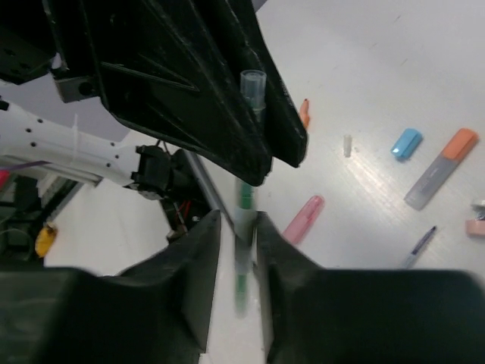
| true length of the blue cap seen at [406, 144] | 0.04 meters. |
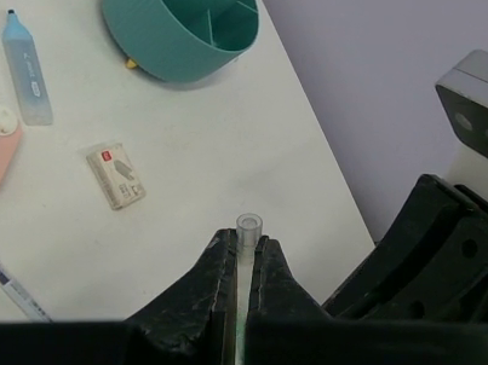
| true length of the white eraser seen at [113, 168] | 0.06 meters. |
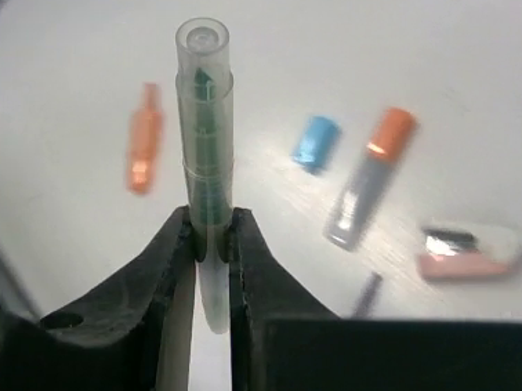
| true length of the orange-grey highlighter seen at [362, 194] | 0.12 meters. |
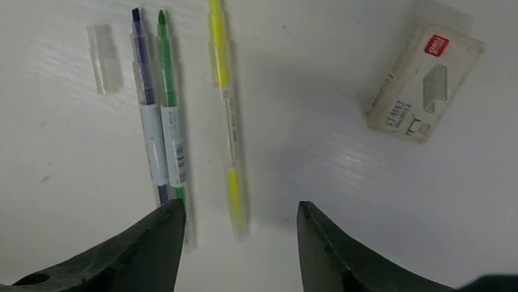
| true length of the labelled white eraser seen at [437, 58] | 0.05 meters. |
